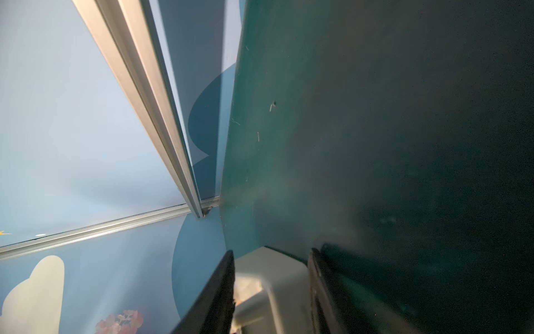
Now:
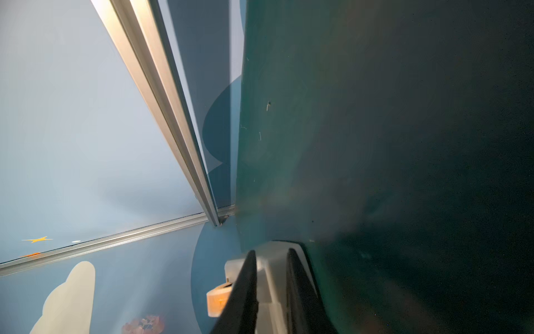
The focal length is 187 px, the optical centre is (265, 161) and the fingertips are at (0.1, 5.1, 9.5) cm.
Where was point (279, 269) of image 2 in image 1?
[285, 295]
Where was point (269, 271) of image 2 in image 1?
[273, 296]
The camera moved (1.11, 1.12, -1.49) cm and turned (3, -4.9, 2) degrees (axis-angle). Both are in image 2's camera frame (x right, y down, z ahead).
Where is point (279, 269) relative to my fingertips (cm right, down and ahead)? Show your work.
In image 1: (285, 295)
Lens distortion: small
Corrected for the turn = (285, 295) rotated by (-3, 4.9, -2) degrees = (308, 311)
Disparity in y = 311 − 269 = 42 px
Pixels from centre = 311 − 161 = 150 px
Depth = (focal length × move down − pixels from centre × move ahead) / disparity = (187 × 1.12 − 150 × (-1.49)) / 42 = (209.44 − (-223.5)) / 42 = 432.94 / 42 = 10.3 cm
Right of the camera ≈ 0.7 cm
Down from the camera ≈ 5.6 cm
Offset = (right, down, depth) − fingertips = (0.7, 5.6, 10.3) − (0.1, 5.1, 9.5) = (0.6, 0.5, 0.8) cm
Between the fingers? yes
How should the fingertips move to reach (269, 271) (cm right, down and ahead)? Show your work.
In image 1: (273, 296)
Lens distortion: small
Corrected for the turn = (273, 296) rotated by (-3, 4.9, -2) degrees = (295, 312)
Disparity in y = 312 − 271 = 41 px
Pixels from centre = 312 − 161 = 151 px
Depth = (focal length × move down − pixels from centre × move ahead) / disparity = (187 × 1.12 − 151 × (-1.49)) / 41 = (209.44 − (-224.99)) / 41 = 434.43 / 41 = 10.6 cm
Right of the camera ≈ 0.2 cm
Down from the camera ≈ 5.9 cm
Offset = (right, down, depth) − fingertips = (0.2, 5.9, 10.6) − (0.1, 5.1, 9.5) = (0.1, 0.8, 1.1) cm
Between the fingers? maybe
